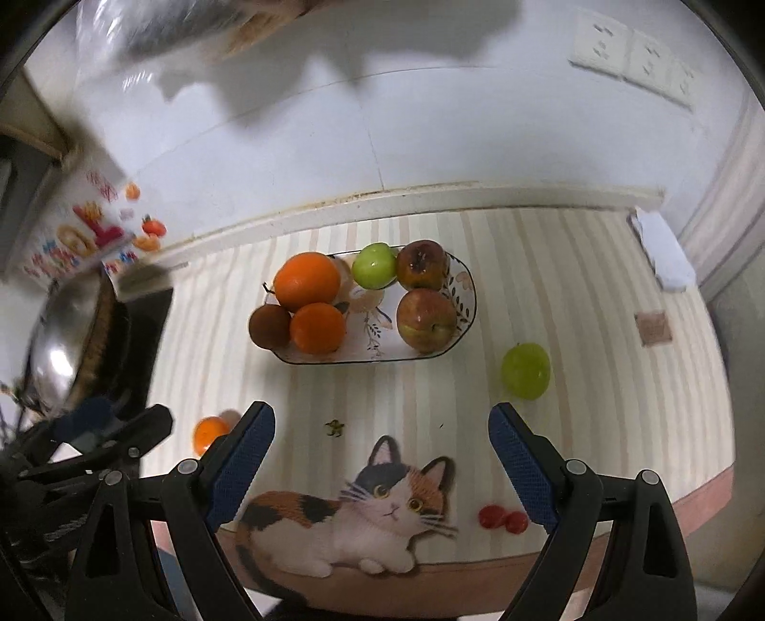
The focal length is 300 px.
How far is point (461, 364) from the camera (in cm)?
32.9
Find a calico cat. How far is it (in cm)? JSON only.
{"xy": [394, 501], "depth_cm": 27.7}
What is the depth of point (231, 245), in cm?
49.1
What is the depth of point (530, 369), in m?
0.27
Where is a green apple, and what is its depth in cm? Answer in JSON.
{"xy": [373, 270], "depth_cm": 34.4}
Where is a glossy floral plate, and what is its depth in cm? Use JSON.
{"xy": [373, 339], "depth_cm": 35.5}
